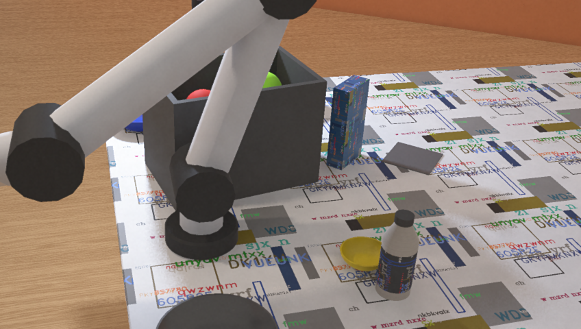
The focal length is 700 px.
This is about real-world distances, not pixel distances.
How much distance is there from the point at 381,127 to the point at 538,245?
20.02 inches

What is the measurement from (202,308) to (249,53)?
38.6 centimetres

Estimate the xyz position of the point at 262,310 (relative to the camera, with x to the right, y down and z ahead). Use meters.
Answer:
(-0.042, 0.216, 1.036)

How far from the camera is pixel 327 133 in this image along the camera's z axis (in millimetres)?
1615

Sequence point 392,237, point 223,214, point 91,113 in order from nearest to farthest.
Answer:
1. point 91,113
2. point 392,237
3. point 223,214

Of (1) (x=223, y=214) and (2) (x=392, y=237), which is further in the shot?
(1) (x=223, y=214)

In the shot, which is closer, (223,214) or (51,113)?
(51,113)

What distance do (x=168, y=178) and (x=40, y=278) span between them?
3.558ft

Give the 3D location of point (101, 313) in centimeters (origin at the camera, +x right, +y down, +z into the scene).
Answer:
(-55.6, 43.8, 206.3)

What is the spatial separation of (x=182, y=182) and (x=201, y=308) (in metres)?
0.199

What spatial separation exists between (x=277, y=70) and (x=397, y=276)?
0.570 m

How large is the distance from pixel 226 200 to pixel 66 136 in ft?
1.034

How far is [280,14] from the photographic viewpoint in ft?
3.304

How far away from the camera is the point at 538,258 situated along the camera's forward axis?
4.067 feet

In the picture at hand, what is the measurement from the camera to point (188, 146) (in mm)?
1183

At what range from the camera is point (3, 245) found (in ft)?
7.617

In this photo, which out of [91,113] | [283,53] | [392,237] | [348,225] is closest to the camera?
[91,113]

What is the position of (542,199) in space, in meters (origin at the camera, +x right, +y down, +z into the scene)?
(0.507, 0.071, 1.414)

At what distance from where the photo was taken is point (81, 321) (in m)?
2.029

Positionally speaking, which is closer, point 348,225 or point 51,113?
point 51,113

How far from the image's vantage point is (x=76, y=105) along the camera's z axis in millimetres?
929

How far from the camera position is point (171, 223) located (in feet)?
3.963

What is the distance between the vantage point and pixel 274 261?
1188 mm
